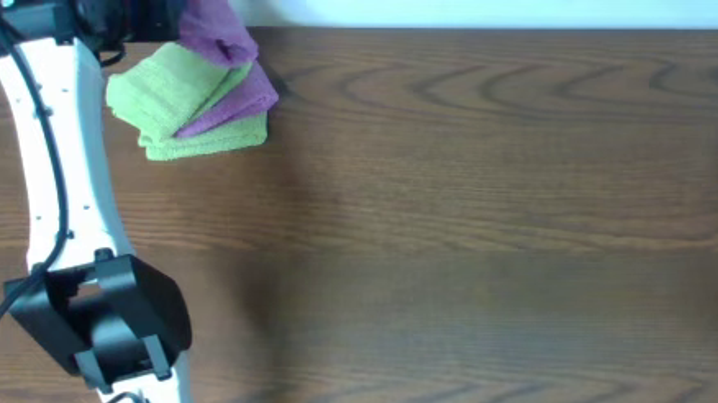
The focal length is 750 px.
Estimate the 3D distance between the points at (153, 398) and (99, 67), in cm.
27.4
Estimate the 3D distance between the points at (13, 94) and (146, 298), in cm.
18.2
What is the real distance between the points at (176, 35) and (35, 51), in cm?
19.2
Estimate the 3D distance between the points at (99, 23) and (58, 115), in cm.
10.4
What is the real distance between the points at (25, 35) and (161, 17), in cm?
18.6
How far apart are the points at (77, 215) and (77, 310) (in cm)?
9.0
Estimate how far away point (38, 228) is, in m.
0.54
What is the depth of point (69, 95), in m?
0.56
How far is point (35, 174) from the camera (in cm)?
54.3
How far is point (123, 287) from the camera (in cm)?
53.1
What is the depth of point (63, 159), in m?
0.54
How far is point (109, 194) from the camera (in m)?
0.58
